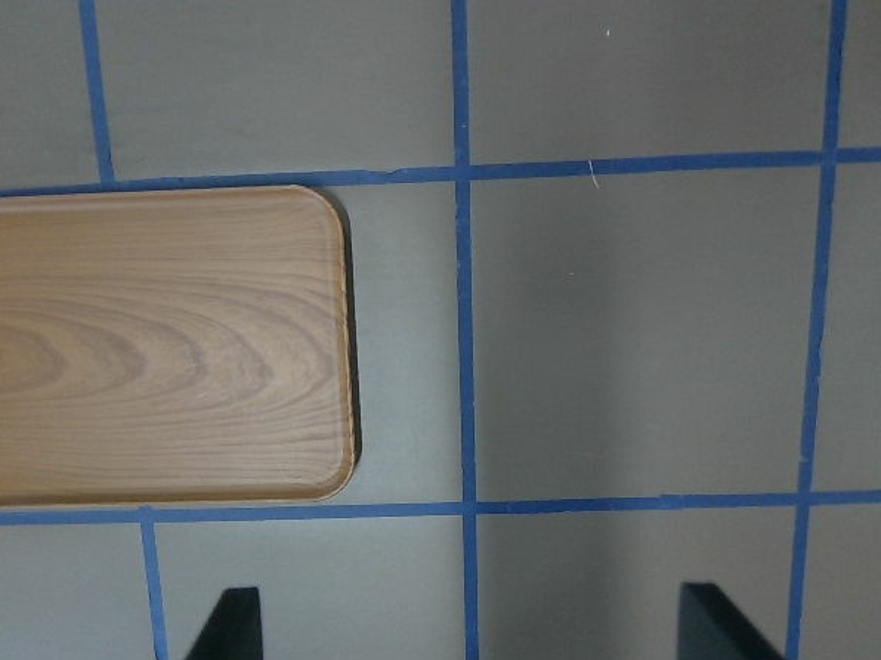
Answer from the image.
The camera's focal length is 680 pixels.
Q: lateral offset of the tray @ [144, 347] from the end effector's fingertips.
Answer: left: 20.4 centimetres
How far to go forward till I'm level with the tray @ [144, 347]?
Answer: 33.4 centimetres
